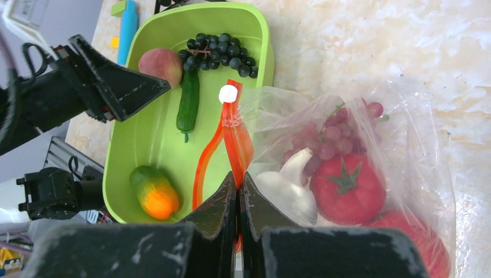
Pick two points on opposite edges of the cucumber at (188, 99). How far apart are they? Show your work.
True size ≈ 11.6 cm
Endpoints: (184, 137), (192, 71)
Size in pixels = √((192 − 184)² + (137 − 71)²) = 66 px
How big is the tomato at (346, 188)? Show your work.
True size ≈ 7.2 cm
Endpoints: (331, 158), (363, 222)
Size in pixels = √((363 − 331)² + (222 − 158)²) = 72 px
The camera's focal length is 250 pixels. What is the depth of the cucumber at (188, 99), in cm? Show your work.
Depth = focal length × true size ÷ size in pixels = 250 × 11.6 ÷ 66 = 43.9 cm
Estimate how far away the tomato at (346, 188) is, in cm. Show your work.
Depth = focal length × true size ÷ size in pixels = 250 × 7.2 ÷ 72 = 25.0 cm
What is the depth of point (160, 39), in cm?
45.2
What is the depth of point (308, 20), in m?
0.368
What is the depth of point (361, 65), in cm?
32.4
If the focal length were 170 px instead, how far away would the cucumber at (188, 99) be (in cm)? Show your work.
Depth = focal length × true size ÷ size in pixels = 170 × 11.6 ÷ 66 = 29.9 cm
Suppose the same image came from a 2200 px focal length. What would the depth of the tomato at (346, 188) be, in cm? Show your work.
Depth = focal length × true size ÷ size in pixels = 2200 × 7.2 ÷ 72 = 220.0 cm
